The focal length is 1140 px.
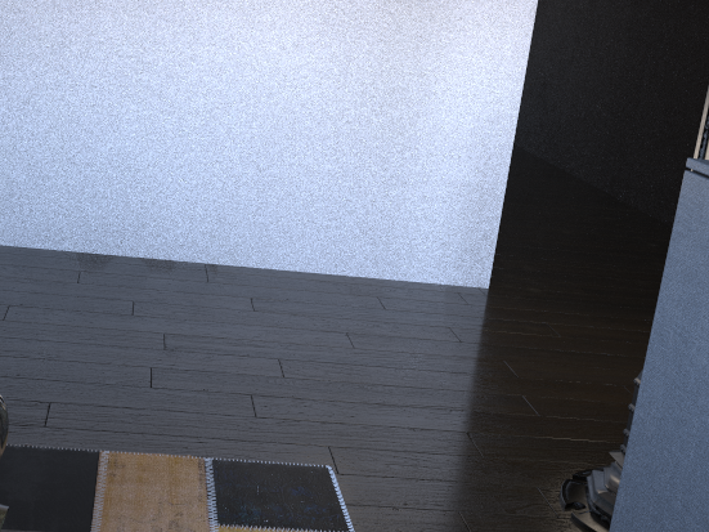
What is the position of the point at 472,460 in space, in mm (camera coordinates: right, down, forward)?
(284, 469, 2783)

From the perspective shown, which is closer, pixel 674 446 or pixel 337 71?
pixel 674 446

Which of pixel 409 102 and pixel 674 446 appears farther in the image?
pixel 409 102

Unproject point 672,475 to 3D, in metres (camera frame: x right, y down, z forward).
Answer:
(0.57, 0.38, 2.09)

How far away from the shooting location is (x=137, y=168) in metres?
4.08

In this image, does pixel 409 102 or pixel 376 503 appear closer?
pixel 376 503

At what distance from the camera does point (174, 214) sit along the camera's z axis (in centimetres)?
415

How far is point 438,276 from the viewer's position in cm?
439

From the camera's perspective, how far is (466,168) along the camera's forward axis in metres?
4.30

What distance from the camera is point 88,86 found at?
13.1 ft

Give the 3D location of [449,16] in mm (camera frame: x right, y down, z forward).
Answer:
(341, -899, 4136)

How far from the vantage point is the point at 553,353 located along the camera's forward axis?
12.2 ft

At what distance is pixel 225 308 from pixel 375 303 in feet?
1.90

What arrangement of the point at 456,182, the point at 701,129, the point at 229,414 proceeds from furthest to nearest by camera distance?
the point at 456,182
the point at 229,414
the point at 701,129

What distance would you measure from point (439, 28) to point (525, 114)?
472cm

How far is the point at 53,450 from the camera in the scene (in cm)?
247

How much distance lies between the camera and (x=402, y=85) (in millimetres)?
4172

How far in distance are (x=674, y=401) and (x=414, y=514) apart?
64cm

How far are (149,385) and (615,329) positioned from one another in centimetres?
187

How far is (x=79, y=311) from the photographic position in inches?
136

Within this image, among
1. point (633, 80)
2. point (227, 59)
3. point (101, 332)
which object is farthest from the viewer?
point (633, 80)

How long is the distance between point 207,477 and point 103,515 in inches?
11.7

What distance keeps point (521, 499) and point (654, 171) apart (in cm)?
429
